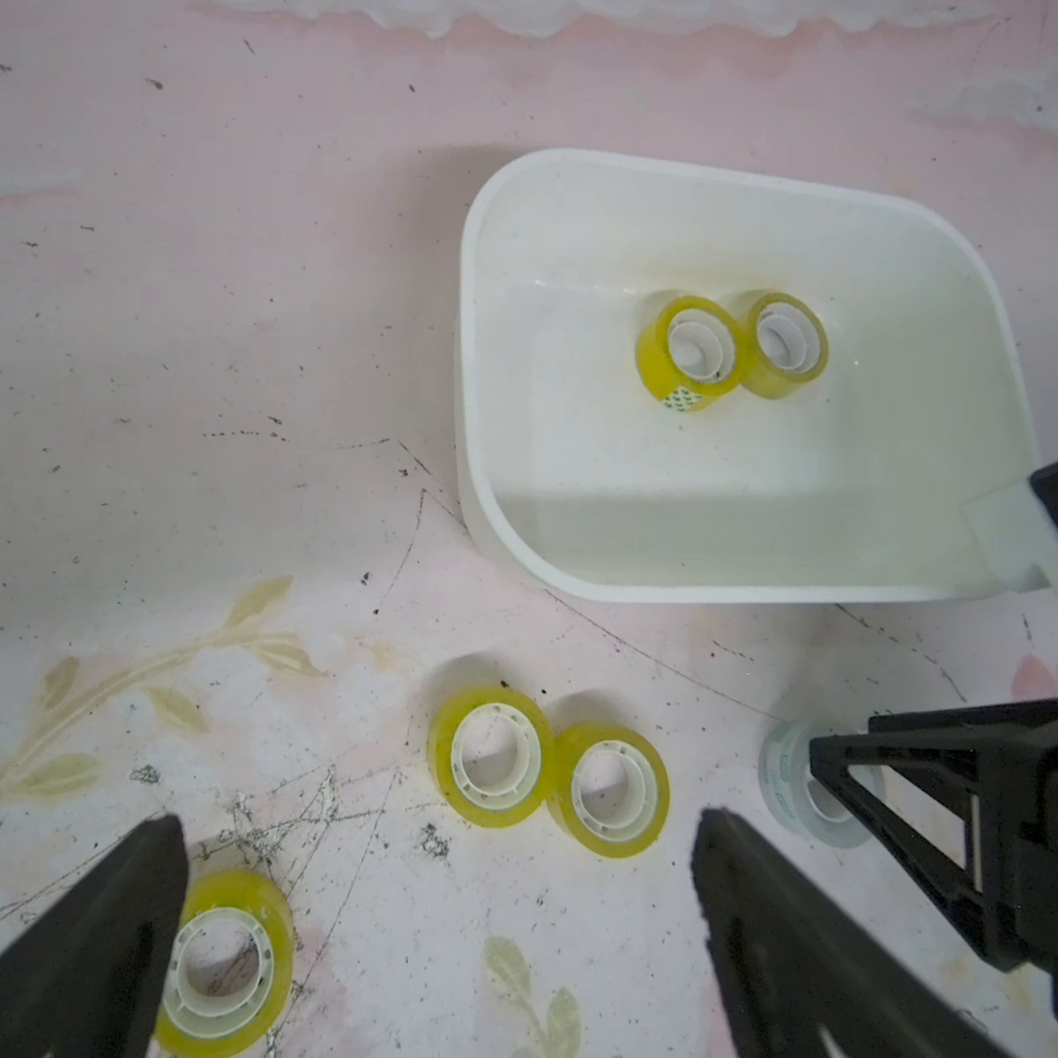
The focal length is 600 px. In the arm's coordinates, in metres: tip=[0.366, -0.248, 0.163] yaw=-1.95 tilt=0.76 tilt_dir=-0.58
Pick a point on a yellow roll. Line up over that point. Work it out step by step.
Yellow roll: at (618, 835)
Spot straight below the gripper: (372, 757)
Gap right in the image ≈ 0.095 m
Gap up in the image ≈ -0.028 m
Image right, in the arm's axes = (cos(yaw), sin(yaw)) = (cos(-1.95), sin(-1.95)) = (-0.370, -0.929)
Image up, in the arm's axes = (-sin(yaw), cos(yaw)) = (0.929, -0.370)
Move = gap right · image right + gap up · image up = 0.095 · (-0.370, -0.929) + (-0.028) · (0.929, -0.370) = (-0.061, -0.078) m
Target = tip + move = (0.366, -0.248) + (-0.061, -0.078) = (0.305, -0.326) m
Length of the move = √((-0.061)² + (-0.078)²) = 0.099 m
Lined up to begin with (within 0.02 m)? 0.099 ≥ 0.02, so no
